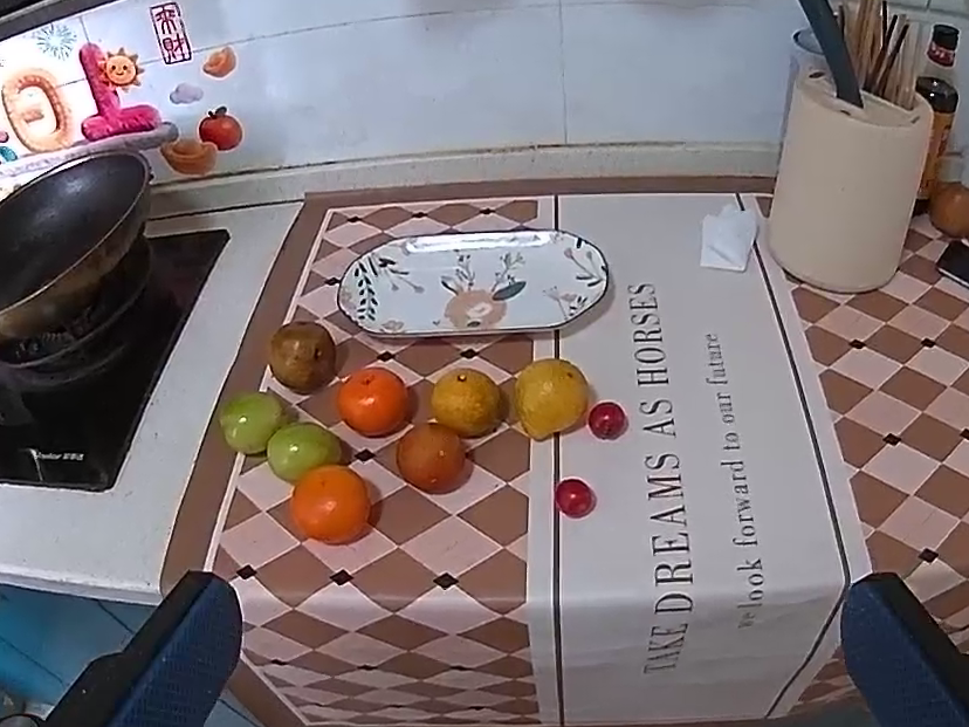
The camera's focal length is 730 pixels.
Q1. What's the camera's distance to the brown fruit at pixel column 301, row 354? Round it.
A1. 63 centimeters.

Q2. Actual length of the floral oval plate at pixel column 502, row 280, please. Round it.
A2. 28 centimeters.

